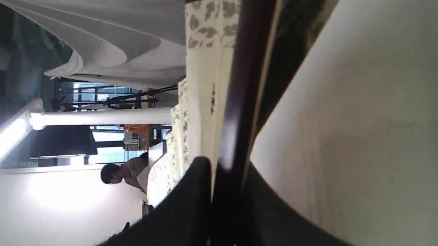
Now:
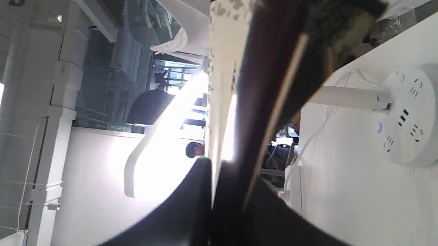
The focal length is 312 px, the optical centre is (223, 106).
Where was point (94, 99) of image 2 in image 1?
out of view
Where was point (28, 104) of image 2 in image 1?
out of view
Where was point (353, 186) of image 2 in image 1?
hidden
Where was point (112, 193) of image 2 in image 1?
[23, 236]
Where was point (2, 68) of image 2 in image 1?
out of view
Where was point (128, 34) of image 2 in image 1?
[24, 59]
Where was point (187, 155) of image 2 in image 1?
[104, 179]
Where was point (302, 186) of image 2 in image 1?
hidden
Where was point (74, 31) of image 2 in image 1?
out of view
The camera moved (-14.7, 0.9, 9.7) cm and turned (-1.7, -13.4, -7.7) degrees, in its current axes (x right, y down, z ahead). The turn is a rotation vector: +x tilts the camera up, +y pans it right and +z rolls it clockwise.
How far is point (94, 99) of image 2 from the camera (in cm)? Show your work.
In image 1: out of view, so can't triangulate
Estimated depth ≈ 505.2 cm
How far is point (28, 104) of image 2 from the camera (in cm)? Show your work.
In image 1: out of view, so can't triangulate
Estimated depth ≈ 394.7 cm
